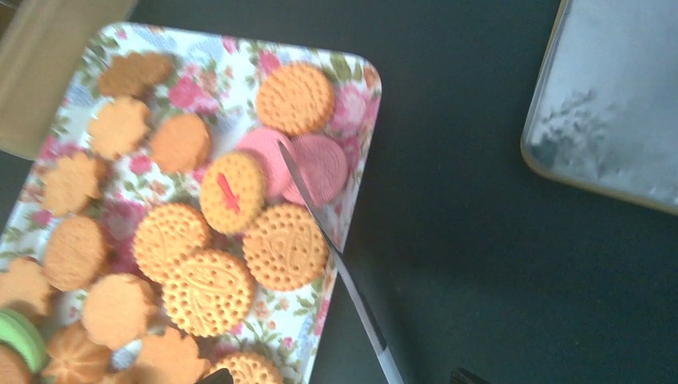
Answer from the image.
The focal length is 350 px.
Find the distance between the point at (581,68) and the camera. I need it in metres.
Its depth is about 0.199 metres.
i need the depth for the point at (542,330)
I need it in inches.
Depth: 6.8 inches.
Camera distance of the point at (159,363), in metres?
The point at (159,363) sits about 0.183 metres away.
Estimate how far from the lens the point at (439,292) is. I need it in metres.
About 0.185 metres.
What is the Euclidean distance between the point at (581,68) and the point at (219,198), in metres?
Somewhere around 0.223 metres.
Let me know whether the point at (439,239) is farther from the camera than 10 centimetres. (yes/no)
Yes
